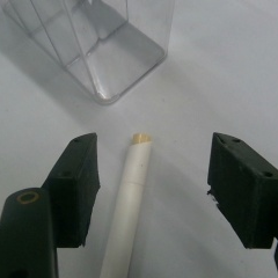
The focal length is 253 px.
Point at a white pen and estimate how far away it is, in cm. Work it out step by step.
Location: (130, 203)
Endpoints: (114, 204), (139, 208)
Apparent size = √((139 − 114)² + (208 − 204)²) = 25 px
Actual size ≈ 1.3 cm
Distance from the camera = focal length × actual size / apparent size = 253 × 1.3 / 25 = 13.2 cm
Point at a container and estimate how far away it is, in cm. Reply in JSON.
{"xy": [101, 46], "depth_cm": 13.0}
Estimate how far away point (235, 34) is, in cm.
17.4
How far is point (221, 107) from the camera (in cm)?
15.5
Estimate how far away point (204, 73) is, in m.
0.16
